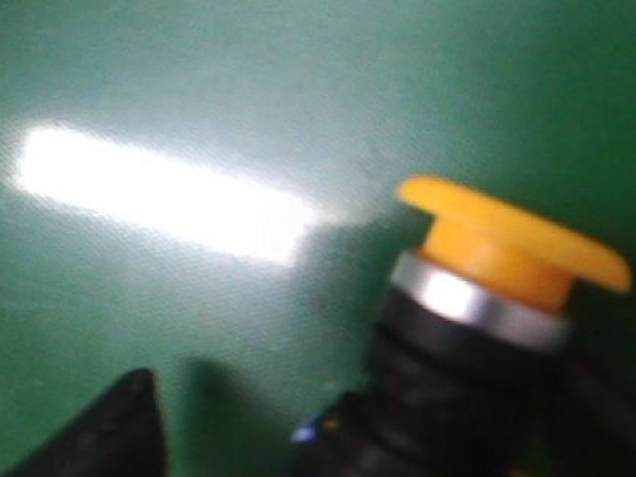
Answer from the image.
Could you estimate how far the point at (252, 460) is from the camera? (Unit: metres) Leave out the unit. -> 0.138
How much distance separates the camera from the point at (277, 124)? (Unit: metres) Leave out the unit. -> 0.139
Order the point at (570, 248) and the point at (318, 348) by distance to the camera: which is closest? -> point at (570, 248)
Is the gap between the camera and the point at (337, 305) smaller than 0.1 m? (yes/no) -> No.
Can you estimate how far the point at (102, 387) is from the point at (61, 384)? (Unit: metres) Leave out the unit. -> 0.008
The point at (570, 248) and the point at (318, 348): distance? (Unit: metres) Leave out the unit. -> 0.054
